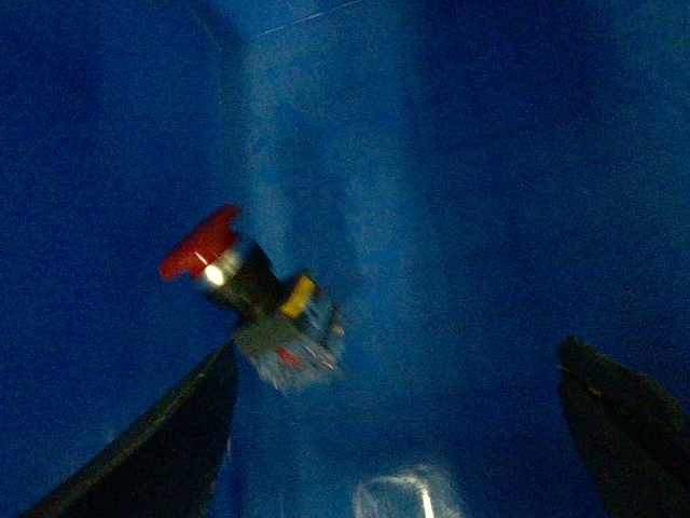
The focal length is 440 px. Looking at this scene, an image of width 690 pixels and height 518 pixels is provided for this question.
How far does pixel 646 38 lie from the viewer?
22.6 centimetres

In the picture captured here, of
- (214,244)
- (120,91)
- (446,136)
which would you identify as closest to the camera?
(214,244)

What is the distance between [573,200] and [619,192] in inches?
0.83

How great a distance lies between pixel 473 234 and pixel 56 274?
17.9 centimetres

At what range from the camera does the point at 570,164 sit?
0.719ft

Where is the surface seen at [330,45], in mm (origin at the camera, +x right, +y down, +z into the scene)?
(-16, -142, 277)

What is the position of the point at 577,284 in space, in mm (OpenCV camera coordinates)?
(103, 7, 202)

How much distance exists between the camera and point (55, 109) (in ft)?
0.532

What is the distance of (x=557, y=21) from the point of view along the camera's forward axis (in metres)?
0.243

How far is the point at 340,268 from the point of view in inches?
9.10

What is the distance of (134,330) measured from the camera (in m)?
0.175

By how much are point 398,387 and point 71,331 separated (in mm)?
136

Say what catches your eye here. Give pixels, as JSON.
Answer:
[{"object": "red button", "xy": [253, 298]}]

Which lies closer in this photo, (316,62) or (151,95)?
(151,95)

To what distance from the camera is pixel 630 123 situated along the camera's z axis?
217mm

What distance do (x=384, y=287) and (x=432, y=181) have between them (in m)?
0.064

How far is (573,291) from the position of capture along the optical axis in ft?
0.660

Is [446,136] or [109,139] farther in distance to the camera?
[446,136]
